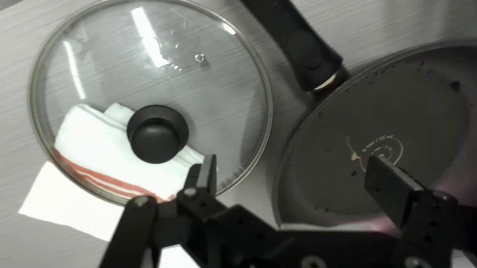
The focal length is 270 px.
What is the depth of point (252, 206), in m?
0.378
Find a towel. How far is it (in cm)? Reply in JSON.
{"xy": [91, 142], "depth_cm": 30.0}
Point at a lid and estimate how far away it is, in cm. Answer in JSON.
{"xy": [149, 95], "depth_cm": 28.7}
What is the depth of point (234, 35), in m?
0.263
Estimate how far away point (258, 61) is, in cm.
27.4
